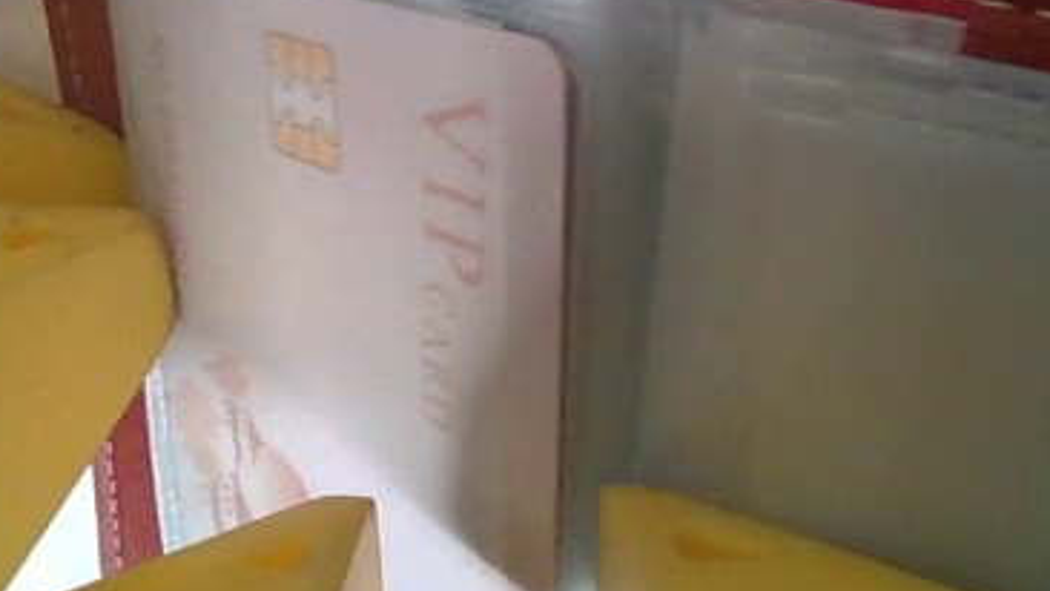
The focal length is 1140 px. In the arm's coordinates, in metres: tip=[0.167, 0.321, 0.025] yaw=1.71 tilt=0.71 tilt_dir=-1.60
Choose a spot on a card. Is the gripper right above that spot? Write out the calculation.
Card: pixel (342, 156)
Going straight down, the gripper lands at: (510, 530)
Offset right in the image ≈ -0.017 m
Offset up in the image ≈ 0.030 m
Image right, in the arm's axes = (cos(yaw), sin(yaw)) = (cos(1.71), sin(1.71)) = (-0.139, 0.990)
Image up, in the arm's axes = (-sin(yaw), cos(yaw)) = (-0.990, -0.139)
Move = offset right * image right + offset up * image up = -0.017 * (-0.139, 0.990) + 0.030 * (-0.990, -0.139) = (-0.027, -0.021) m
Goal = tip + move = (0.167, 0.321) + (-0.027, -0.021) = (0.140, 0.300) m
Distance to move = sqrt((-0.027)^2 + (-0.021)^2) = 0.034 m
Lined up (within 0.02 m)? 0.034 >= 0.02, so no
